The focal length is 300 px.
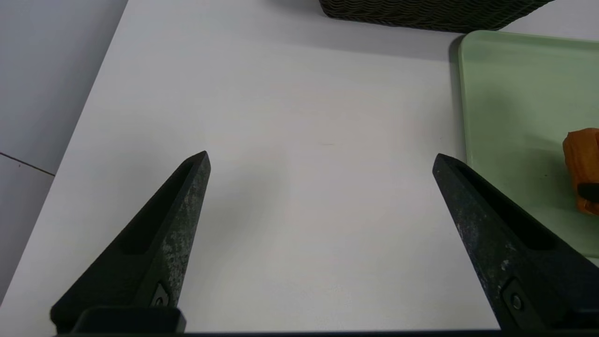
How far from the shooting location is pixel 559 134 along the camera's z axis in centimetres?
33.4

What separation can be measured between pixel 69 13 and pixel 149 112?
141mm

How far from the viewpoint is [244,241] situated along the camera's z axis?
290 mm

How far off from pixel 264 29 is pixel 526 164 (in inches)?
13.43

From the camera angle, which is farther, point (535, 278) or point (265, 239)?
point (265, 239)

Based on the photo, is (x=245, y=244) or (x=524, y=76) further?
(x=524, y=76)

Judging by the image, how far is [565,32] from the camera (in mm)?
388

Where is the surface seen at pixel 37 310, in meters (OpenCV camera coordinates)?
(-0.233, 0.124, 0.266)

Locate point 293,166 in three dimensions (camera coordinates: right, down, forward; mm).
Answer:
(-6, -4, 317)

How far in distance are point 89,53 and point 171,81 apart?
11.8 cm

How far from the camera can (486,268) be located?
0.090 metres

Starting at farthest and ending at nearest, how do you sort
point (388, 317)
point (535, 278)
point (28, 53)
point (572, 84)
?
point (572, 84), point (28, 53), point (388, 317), point (535, 278)

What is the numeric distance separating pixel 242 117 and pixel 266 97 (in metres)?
0.037

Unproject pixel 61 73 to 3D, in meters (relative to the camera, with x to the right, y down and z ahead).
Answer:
(-0.267, -0.109, 0.336)

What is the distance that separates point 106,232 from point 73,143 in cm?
11.1

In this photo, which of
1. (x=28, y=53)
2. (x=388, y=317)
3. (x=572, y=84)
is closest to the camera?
(x=388, y=317)

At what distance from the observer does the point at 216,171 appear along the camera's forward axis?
31.4 cm

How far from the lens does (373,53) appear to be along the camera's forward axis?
0.370m

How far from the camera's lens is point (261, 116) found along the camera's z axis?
13.27 inches

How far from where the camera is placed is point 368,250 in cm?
29.0

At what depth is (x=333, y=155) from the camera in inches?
12.71

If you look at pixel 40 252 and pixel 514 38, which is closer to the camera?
pixel 40 252

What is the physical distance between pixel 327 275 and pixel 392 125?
176 millimetres
